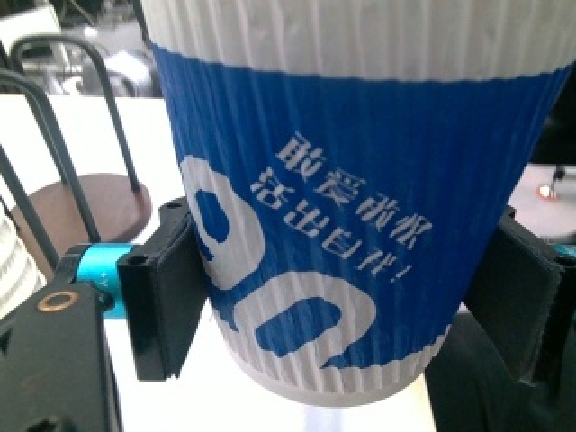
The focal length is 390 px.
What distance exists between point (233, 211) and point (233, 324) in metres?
0.031

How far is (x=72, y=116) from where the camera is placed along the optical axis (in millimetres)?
483

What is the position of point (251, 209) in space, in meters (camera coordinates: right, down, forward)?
(-0.006, -0.001, 0.065)

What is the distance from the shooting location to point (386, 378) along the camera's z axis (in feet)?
0.276

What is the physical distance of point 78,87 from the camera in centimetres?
201.6

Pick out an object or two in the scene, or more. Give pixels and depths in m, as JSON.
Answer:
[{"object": "cup", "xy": [348, 206], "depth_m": 0.059}]

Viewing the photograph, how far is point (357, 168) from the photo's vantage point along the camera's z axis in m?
0.056

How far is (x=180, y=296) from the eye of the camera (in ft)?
0.268

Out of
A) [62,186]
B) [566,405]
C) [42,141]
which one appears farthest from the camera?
[42,141]

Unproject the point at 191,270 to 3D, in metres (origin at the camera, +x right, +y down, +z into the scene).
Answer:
(-0.021, 0.012, 0.086)

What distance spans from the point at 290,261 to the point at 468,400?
298 mm

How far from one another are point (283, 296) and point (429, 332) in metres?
0.033

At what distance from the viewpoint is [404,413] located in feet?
0.655

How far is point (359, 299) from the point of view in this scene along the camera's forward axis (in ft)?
0.235

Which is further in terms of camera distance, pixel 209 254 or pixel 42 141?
pixel 42 141

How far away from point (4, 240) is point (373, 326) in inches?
8.33

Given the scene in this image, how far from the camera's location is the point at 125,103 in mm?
511

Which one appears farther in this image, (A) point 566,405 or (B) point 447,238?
(A) point 566,405
